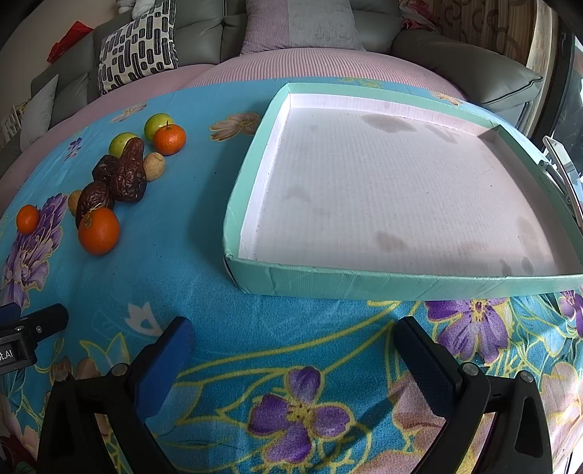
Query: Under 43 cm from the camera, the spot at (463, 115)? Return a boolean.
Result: True
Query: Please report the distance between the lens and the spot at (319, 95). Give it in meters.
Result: About 0.231 m
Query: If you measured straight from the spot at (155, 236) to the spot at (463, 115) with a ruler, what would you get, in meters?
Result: About 0.347 m
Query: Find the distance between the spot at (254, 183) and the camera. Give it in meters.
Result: About 0.141 m
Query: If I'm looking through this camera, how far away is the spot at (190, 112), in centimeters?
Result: About 27.7 cm
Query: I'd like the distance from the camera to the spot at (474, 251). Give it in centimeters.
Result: About 11.9 cm
